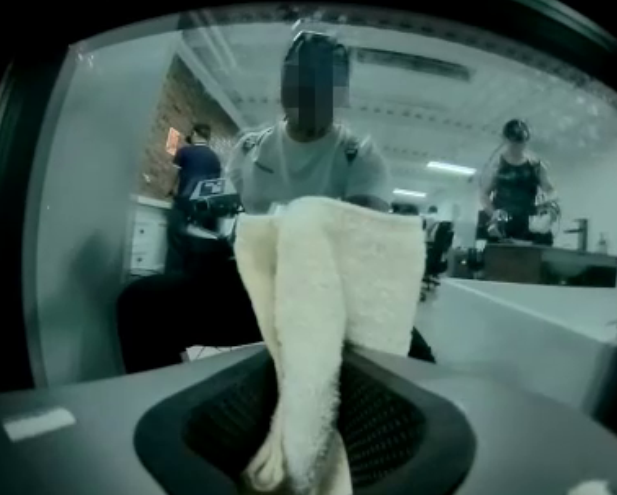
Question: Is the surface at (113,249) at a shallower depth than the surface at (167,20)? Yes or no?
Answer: No.

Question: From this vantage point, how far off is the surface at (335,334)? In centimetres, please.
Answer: 9.3 centimeters.

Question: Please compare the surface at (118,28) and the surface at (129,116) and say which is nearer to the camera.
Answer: The surface at (118,28).

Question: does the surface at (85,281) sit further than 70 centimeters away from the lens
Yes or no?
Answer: No.

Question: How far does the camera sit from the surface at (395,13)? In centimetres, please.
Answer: 17.9 centimeters.

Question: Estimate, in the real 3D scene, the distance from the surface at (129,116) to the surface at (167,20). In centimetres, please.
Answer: 33.1 centimeters.

